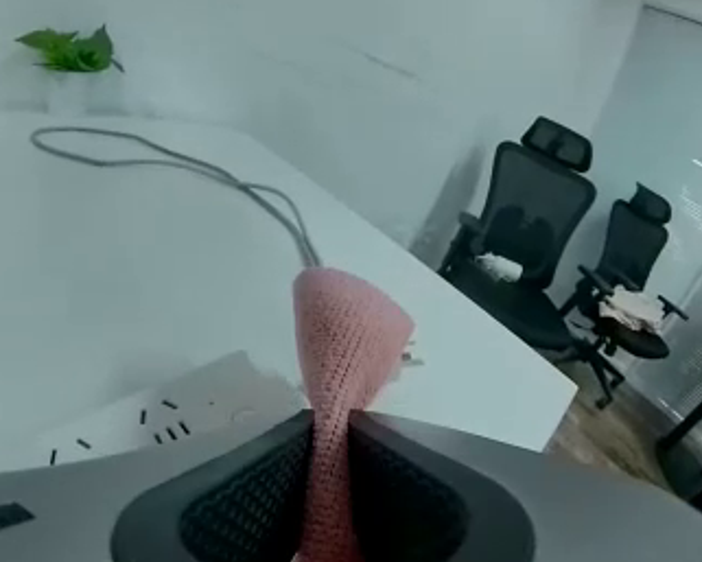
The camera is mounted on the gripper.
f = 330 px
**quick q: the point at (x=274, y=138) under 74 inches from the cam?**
yes

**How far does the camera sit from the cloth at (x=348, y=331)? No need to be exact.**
From where the picture was taken, the cloth at (x=348, y=331) is about 5 inches away.

